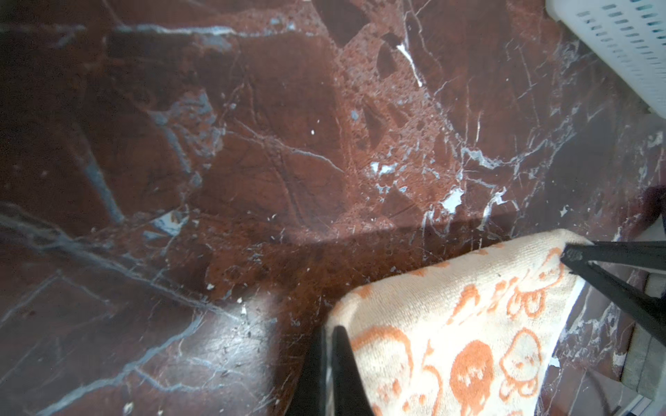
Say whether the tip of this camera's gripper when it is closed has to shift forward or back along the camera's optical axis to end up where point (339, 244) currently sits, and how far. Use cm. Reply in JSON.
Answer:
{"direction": "forward", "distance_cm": 4.3}

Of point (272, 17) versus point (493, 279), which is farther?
point (493, 279)

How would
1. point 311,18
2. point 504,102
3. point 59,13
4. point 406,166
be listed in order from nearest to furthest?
point 59,13
point 311,18
point 406,166
point 504,102

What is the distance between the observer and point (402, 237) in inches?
6.09

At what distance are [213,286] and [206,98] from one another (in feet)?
0.266

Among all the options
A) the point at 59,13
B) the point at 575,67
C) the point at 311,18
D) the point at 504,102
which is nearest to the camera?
the point at 59,13

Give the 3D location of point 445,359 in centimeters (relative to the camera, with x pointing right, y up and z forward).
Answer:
(8.2, -10.3, 16.8)

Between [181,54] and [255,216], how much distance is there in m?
0.072

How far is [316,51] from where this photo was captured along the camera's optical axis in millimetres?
120

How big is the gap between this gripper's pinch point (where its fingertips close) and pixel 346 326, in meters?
0.012

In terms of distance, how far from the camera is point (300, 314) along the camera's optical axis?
132mm

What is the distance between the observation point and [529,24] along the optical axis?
18.4cm

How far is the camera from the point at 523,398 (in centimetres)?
20.7

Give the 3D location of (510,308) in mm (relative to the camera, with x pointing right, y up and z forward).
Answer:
(146, -77, 191)

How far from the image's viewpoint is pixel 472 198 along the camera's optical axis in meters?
0.178

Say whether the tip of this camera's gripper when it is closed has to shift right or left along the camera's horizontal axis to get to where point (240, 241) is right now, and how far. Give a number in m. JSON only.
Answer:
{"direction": "left", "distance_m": 0.044}

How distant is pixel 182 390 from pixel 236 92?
13.4cm

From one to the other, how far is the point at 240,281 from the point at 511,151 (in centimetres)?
22.0

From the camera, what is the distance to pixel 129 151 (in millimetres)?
95

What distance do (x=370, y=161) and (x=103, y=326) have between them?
0.145 metres

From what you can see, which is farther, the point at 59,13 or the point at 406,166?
the point at 406,166

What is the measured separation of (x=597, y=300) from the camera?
0.932 feet

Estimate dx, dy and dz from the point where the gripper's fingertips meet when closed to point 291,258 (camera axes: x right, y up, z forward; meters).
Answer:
(-0.021, 0.025, 0.032)

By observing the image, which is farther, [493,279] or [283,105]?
[493,279]

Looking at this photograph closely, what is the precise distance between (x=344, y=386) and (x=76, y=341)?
111 mm

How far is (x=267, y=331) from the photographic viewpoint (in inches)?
4.93

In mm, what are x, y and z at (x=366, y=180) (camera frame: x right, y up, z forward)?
(21, 15, 140)
